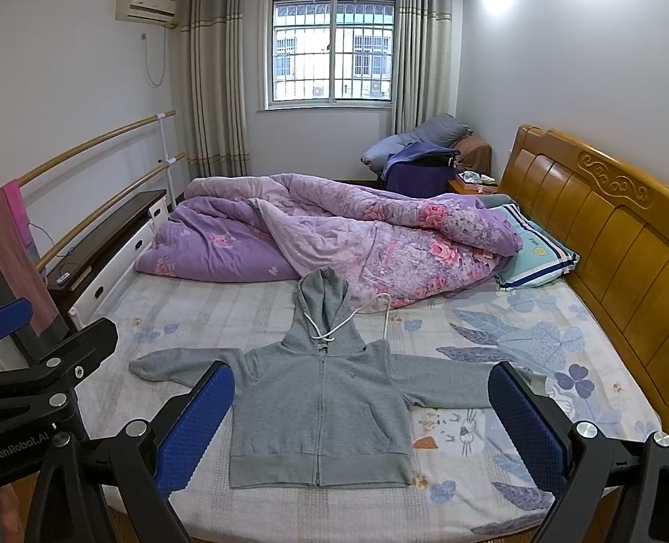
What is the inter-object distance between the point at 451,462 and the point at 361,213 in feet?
3.27

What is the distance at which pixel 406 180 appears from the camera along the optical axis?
7.097 ft

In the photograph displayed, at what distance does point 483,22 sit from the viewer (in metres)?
1.77

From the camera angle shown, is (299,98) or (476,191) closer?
(476,191)

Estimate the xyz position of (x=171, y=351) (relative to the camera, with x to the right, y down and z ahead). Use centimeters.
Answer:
(-49.7, 23.9, 82.7)

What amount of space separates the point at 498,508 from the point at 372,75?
137.31 inches

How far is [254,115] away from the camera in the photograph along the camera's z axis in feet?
9.36

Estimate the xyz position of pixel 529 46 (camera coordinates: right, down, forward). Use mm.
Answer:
(1168, -1417, 1254)

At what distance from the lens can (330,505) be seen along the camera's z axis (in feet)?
1.63

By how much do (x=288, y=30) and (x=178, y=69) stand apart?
1.22 meters

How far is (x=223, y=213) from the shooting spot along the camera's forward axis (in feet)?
4.61

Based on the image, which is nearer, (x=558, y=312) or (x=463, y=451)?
(x=463, y=451)

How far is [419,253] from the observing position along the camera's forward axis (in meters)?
1.03

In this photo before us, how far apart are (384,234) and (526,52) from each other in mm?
1619

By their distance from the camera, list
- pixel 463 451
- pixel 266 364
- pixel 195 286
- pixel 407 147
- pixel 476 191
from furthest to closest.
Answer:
pixel 407 147
pixel 476 191
pixel 195 286
pixel 266 364
pixel 463 451

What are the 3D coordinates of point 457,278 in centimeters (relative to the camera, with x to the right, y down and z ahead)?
(41.2, 2.3, 98.8)

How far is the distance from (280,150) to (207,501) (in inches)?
121.58

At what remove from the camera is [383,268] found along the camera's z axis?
1.03 metres

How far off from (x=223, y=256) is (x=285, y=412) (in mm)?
688

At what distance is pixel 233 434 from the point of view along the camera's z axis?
63.1 cm

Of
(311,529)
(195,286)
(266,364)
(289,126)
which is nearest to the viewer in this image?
(311,529)

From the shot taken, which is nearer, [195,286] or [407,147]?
[195,286]

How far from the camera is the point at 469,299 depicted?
40.26 inches
